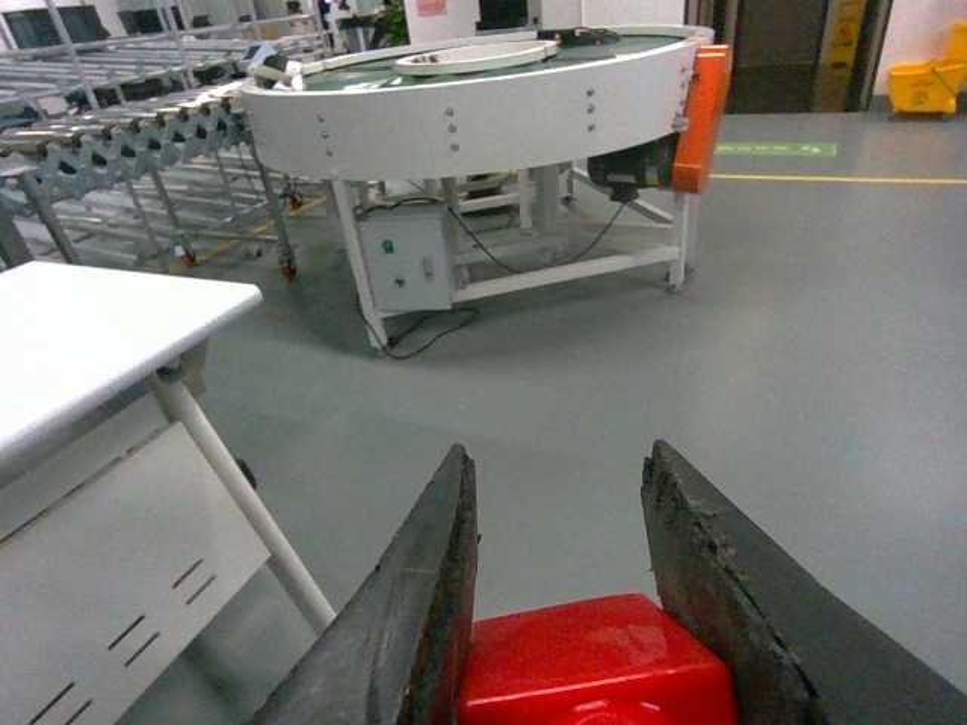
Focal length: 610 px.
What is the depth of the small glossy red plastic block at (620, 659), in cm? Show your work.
True span ~ 3.1 cm
Edge pixels: (469, 659), (718, 659)
Span in the image = 718 - 469 = 249 px
Depth = focal length * true span / span in the image = 610 * 3.1 / 249 = 7.6 cm
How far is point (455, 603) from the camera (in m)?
0.08
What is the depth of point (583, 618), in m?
0.08
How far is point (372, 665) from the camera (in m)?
0.06
